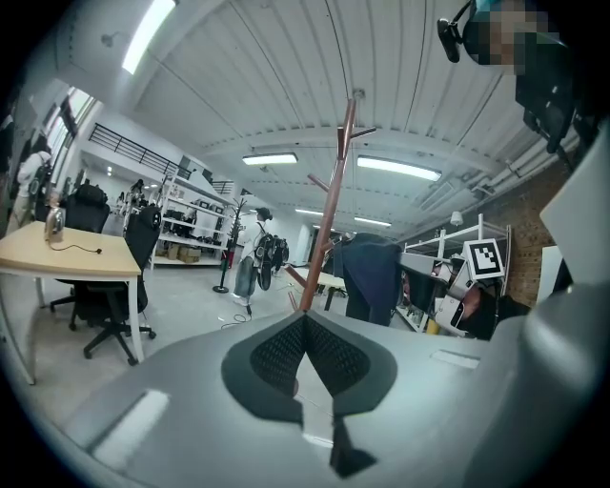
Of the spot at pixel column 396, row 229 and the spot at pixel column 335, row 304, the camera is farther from the spot at pixel column 396, row 229.
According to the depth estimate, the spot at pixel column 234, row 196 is 4.11 metres from the camera.
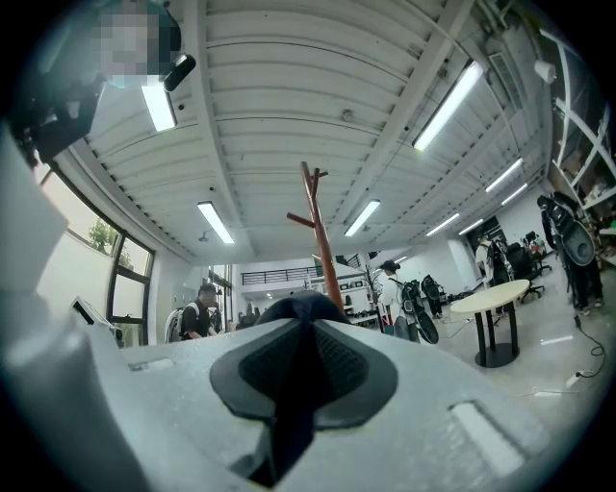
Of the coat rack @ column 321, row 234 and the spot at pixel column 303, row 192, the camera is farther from the spot at pixel column 303, row 192.
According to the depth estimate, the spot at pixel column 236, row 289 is 5.19 metres from the camera.
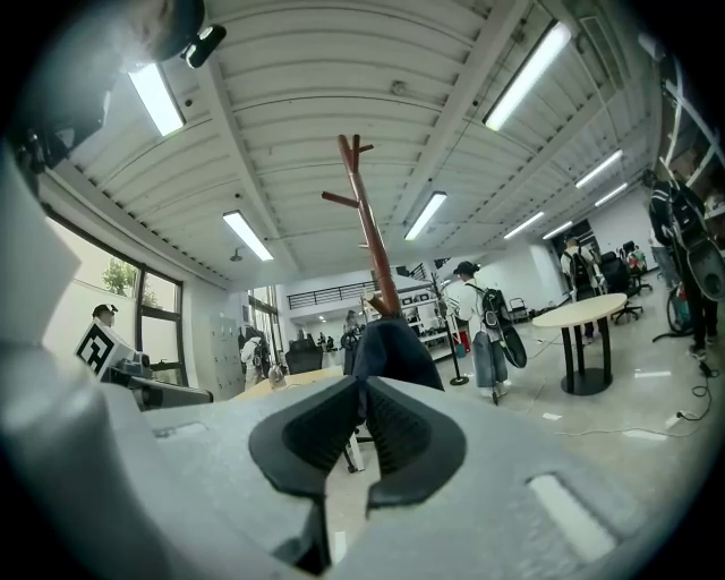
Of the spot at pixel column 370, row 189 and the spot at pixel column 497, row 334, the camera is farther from the spot at pixel column 370, row 189.
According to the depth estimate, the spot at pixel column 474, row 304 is 1.78 metres from the camera.
